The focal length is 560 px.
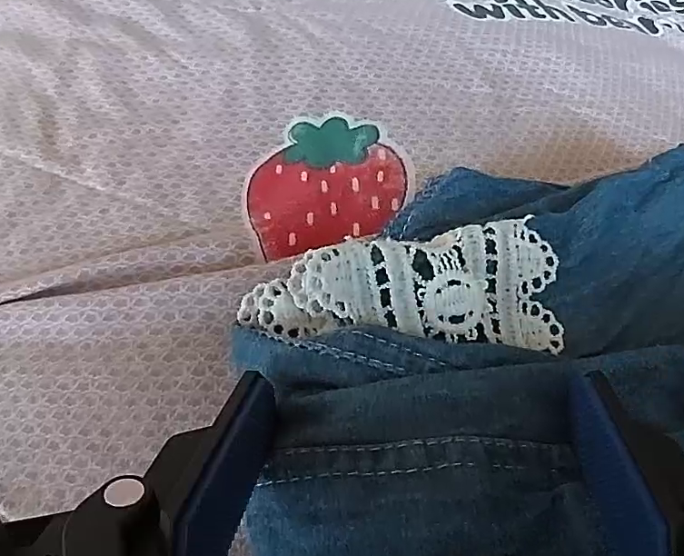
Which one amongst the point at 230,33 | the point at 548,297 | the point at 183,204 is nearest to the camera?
the point at 548,297

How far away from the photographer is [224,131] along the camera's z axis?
0.205m

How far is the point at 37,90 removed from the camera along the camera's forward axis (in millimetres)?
210

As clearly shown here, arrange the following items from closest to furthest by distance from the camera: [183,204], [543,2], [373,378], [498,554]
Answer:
[498,554], [373,378], [183,204], [543,2]

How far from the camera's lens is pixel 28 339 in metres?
0.150

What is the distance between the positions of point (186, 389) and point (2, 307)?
0.229 ft

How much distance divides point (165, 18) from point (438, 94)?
5.33 inches

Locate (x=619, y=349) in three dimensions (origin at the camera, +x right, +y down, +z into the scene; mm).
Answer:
(70, 19, 130)

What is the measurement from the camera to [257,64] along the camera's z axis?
22.6 centimetres

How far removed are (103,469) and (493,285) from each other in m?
0.110

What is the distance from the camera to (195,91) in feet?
0.705

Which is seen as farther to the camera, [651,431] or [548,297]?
[548,297]

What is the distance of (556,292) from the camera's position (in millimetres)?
136

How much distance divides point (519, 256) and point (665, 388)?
0.049 meters

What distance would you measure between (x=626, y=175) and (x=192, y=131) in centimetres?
15.5

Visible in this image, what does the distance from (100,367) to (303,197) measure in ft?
0.289

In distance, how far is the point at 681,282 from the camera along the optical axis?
140 millimetres

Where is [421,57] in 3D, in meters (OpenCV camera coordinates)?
(0.034, -0.099, 0.237)

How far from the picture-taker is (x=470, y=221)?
0.152 m

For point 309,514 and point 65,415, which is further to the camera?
point 65,415

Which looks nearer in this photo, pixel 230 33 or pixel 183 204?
pixel 183 204

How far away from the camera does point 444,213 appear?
15.3 cm

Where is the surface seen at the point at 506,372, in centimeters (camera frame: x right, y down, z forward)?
(3.3, 1.9, 10.8)
